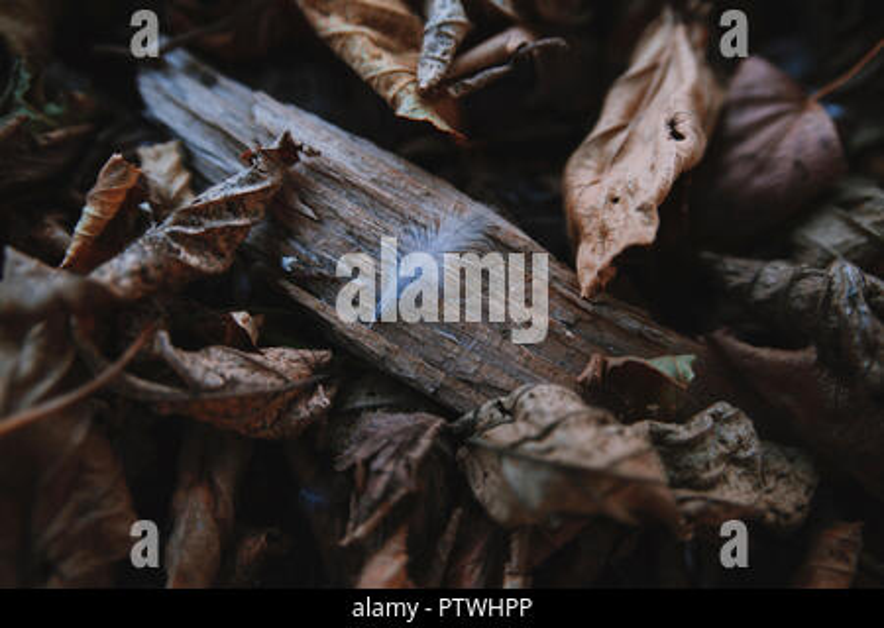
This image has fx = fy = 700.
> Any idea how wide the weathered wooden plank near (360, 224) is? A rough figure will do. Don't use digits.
Fifty-seven millimetres.
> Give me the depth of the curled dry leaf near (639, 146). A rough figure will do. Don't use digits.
Two hundred nineteen millimetres.
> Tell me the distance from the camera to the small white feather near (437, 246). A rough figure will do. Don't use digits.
Two hundred eight millimetres.
